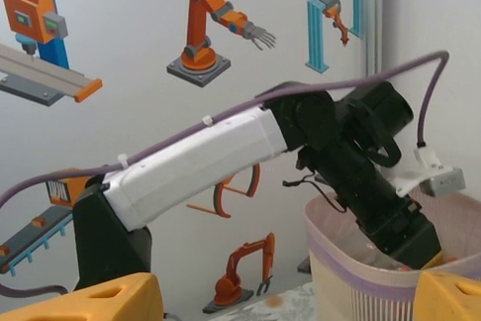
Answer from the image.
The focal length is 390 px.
Which vertical way does the arm shift, in its camera's picture, to aim straight at the bin near column 364, row 309?

down

What's the approach-axis offset to the bin near column 364, row 309 from the fingertips? Measure in centimeters. Number only.

25.6

How far is the bin near column 364, row 309 laterally from where the fingertips are? Measure in centimeters. Number only. Use signs: + is left.

-9.1

